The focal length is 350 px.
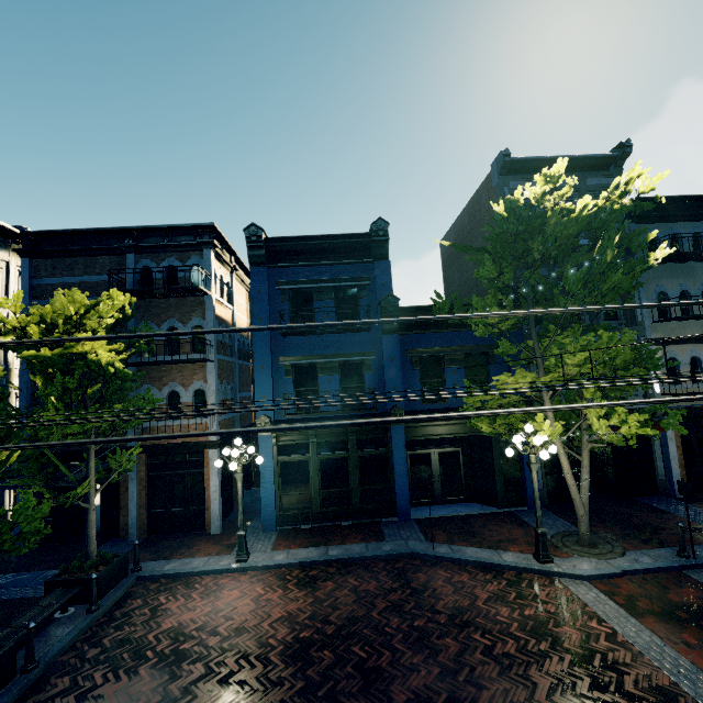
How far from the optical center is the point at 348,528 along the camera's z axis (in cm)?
1272

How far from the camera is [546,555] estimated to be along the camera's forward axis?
31.3 ft

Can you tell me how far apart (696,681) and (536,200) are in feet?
36.0

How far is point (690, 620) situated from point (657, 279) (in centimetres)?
1304

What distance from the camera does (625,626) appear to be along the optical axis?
7.19 metres

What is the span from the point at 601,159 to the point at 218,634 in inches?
830

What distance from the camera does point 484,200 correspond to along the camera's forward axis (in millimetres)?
16562

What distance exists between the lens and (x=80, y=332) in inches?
370

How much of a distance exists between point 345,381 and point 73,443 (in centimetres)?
1218

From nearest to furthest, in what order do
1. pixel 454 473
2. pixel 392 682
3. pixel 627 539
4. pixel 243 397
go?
pixel 392 682 → pixel 627 539 → pixel 454 473 → pixel 243 397

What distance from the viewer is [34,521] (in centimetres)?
682

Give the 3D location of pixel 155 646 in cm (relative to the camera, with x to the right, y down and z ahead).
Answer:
(-421, 633, 755)

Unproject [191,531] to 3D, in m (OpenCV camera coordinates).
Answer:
(-6.07, 6.83, 13.36)

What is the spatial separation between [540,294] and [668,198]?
9205mm

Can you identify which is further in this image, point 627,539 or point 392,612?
point 627,539

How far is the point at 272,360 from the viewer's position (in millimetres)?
13773

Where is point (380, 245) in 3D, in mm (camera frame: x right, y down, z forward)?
(1145, -4170, 13828)

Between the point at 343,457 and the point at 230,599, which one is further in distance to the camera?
the point at 343,457

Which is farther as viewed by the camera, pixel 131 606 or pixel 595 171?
pixel 595 171

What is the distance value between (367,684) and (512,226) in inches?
443

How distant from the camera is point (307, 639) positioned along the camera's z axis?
7438 mm

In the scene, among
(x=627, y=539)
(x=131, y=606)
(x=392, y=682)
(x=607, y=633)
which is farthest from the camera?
(x=627, y=539)

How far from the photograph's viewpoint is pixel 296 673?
21.6 ft
